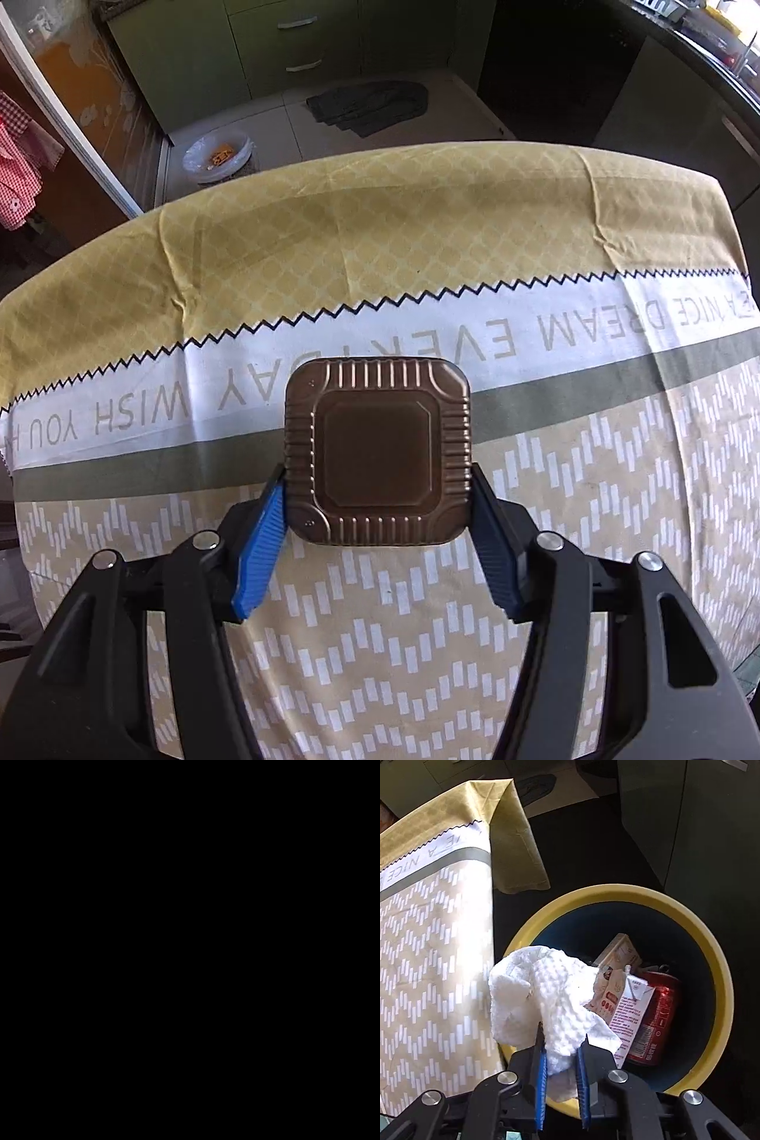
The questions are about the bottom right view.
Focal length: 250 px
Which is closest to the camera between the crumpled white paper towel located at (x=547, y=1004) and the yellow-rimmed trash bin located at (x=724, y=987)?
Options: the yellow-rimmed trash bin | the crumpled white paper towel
the crumpled white paper towel
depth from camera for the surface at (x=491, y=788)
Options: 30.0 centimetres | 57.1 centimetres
30.0 centimetres
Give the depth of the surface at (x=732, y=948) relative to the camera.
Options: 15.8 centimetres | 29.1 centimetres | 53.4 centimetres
53.4 centimetres
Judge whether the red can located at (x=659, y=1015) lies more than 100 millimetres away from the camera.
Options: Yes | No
Yes
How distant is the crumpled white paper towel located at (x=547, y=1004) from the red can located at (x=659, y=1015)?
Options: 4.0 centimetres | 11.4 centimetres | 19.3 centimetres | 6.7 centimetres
19.3 centimetres
